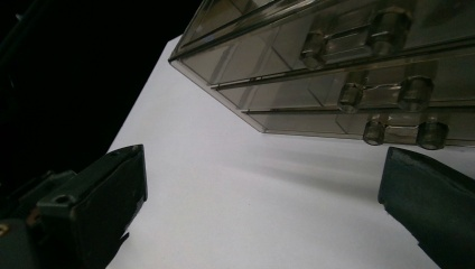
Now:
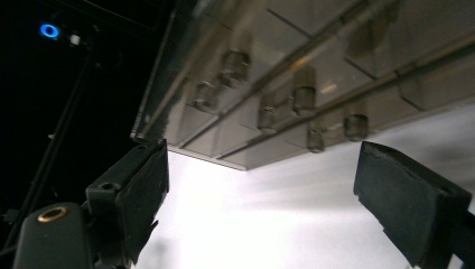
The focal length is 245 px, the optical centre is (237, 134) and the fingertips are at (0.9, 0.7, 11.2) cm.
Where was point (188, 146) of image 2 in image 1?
[224, 90]
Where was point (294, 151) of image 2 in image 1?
[334, 133]
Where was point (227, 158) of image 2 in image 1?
[255, 115]
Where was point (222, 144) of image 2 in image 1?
[257, 100]
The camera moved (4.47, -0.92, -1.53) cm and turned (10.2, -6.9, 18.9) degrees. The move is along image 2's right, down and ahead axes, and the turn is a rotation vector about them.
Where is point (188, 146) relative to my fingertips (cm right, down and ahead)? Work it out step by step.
Same point in image 1: (224, 90)
Lens distortion: small
Without the rotation = (224, 90) rotated by (-10.2, 6.9, -18.9) degrees = (247, 135)
Disparity in x = 247 - 188 = 59 px
Pixels from centre = 247 - 237 = 10 px
Depth = (focal length * move right - pixels from centre * move ahead) / disparity = (245 * 4.47 - 10 * (-1.53)) / 59 = (1095.15 - (-15.3)) / 59 = 1110.45 / 59 = 18.8 cm
Right of the camera = (x - centre x) * depth / focal length = (188 - 237) * 18.8 / 245 = -3.8 cm
Down from the camera = (y - centre y) * depth / focal length = (146 - 134) * 18.8 / 245 = 0.9 cm
From the fingertips = (right, down, depth) - fingertips = (-3.8, 0.9, 18.8) - (0.9, 0.7, 11.2) = (-4.7, 0.2, 7.6) cm
Between the fingers? no
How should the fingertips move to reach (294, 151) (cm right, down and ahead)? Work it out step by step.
Same point in image 1: (334, 133)
Lens distortion: small
Without the rotation = (334, 133) rotated by (-10.2, 6.9, -18.9) degrees = (371, 139)
Disparity in x = 371 - 294 = 77 px
Pixels from centre = 371 - 237 = 134 px
Depth = (focal length * move right - pixels from centre * move ahead) / disparity = (245 * 4.47 - 134 * (-1.53)) / 77 = (1095.15 - (-205.02)) / 77 = 1300.17 / 77 = 16.9 cm
Right of the camera = (x - centre x) * depth / focal length = (294 - 237) * 16.9 / 245 = 3.9 cm
Down from the camera = (y - centre y) * depth / focal length = (151 - 134) * 16.9 / 245 = 1.2 cm
From the fingertips = (right, down, depth) - fingertips = (3.9, 1.2, 16.9) - (0.9, 0.7, 11.2) = (3.0, 0.5, 5.7) cm
Between the fingers? no
